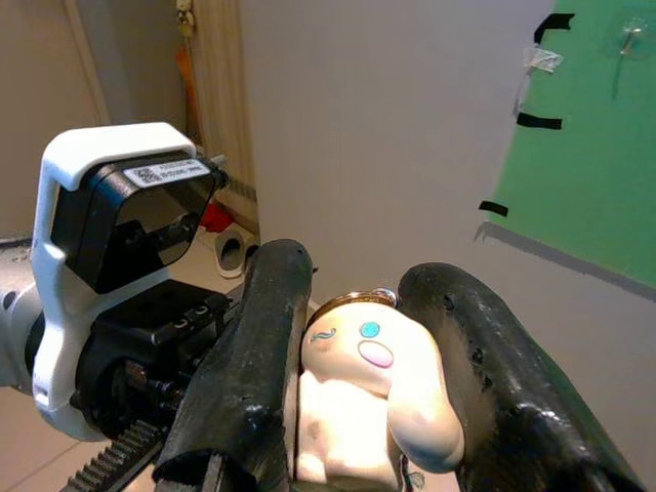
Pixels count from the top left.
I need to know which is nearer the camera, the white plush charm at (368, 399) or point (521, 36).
The white plush charm at (368, 399)

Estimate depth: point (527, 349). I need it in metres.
0.065m

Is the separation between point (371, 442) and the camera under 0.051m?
Nope

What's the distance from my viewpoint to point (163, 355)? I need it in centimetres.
12.8cm

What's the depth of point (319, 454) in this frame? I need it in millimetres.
69mm

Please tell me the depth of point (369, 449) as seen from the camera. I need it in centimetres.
6.8cm

